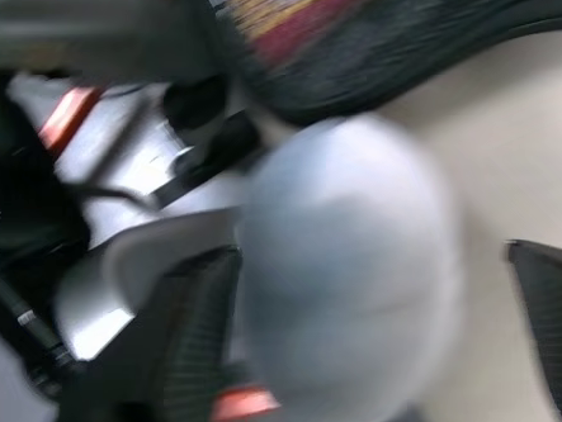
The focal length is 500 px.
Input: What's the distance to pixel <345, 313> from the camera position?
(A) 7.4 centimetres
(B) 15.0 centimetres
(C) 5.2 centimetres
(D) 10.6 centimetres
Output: (D)
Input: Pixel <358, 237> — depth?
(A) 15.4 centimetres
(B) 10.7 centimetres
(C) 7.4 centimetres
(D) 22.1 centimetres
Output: (B)
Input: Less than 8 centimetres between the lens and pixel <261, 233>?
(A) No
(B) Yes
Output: (A)
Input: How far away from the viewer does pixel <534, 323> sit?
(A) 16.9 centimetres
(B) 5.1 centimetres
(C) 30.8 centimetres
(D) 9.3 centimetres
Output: (D)
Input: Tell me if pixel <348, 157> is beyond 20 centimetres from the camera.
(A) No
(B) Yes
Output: (A)
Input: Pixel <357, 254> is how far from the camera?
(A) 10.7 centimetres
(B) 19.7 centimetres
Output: (A)
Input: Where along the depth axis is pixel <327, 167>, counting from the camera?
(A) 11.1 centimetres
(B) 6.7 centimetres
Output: (A)
